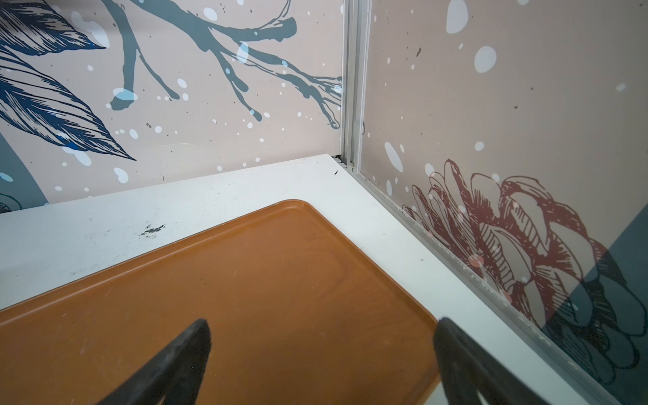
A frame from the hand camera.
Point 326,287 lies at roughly 0.239 metres from the camera.
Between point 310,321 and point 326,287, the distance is 0.037 metres.
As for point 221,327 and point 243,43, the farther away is point 243,43.
